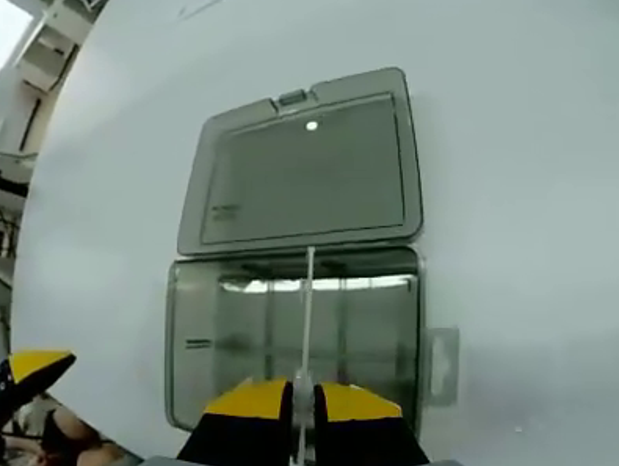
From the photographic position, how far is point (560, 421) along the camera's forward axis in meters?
0.129

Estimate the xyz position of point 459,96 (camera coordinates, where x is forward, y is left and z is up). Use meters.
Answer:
(0.203, -0.106, 0.096)

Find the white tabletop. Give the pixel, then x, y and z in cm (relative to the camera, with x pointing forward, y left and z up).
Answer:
(553,165), at (16.6, -15.5, 4.3)

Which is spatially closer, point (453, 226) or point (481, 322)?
point (481, 322)

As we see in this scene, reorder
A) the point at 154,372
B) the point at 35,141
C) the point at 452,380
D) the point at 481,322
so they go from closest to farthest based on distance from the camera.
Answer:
the point at 452,380 → the point at 481,322 → the point at 154,372 → the point at 35,141

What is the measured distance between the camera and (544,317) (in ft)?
0.497

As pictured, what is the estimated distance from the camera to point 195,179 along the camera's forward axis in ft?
0.797

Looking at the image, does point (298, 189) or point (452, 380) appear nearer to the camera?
point (452, 380)

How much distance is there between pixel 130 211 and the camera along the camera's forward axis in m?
0.329

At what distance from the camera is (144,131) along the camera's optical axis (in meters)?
0.356

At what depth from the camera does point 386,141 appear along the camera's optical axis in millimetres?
193

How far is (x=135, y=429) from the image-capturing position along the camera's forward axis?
0.856 feet

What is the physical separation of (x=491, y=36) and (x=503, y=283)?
18.9 cm

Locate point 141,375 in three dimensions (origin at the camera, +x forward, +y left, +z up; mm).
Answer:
(270, 162, -138)

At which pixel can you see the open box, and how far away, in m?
(232, 324), 0.237 m

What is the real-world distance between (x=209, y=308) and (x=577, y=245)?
10.12 inches

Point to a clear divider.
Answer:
(301, 327)

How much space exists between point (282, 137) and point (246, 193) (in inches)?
1.89

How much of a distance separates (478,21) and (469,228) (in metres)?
0.179

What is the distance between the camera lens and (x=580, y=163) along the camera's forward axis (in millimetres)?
157
